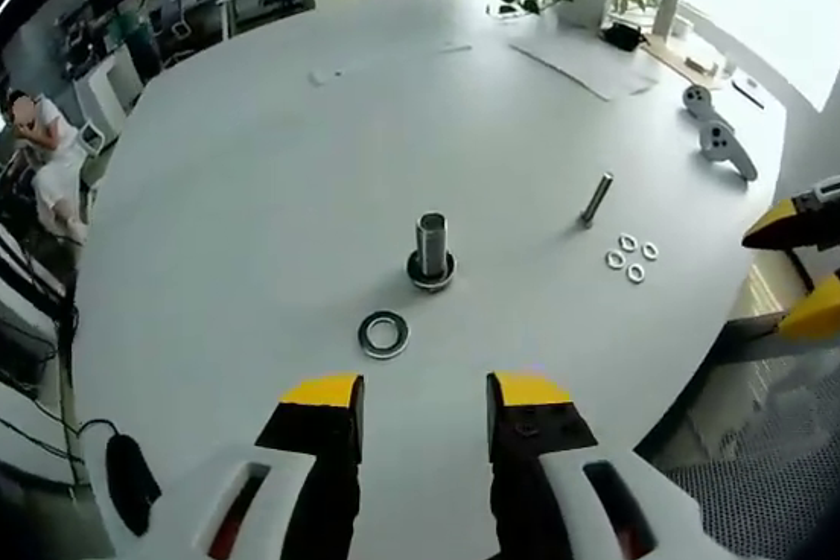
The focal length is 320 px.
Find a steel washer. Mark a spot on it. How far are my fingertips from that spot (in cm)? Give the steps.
Where the fingertips would meet: at (414, 359), depth ≈ 12.4 cm
Steel washer: at (384, 334), depth ≈ 22.5 cm
Forward = object depth − fingertip depth = 22.5 − 12.4 = 10.1 cm
Right of the fingertips ≈ -2.4 cm
Down from the fingertips ≈ 2.1 cm
Distance = √(forward² + right² + down²) = √(10.1² + (-2.4)² + 2.1²) = 10.6 cm
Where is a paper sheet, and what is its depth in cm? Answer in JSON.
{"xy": [582, 63], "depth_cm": 50.9}
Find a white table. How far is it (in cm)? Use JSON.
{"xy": [262, 169], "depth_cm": 33.7}
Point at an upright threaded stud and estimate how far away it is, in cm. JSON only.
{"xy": [432, 245], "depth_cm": 20.5}
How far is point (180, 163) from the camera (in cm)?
36.2
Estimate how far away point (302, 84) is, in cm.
46.0
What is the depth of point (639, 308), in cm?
22.4
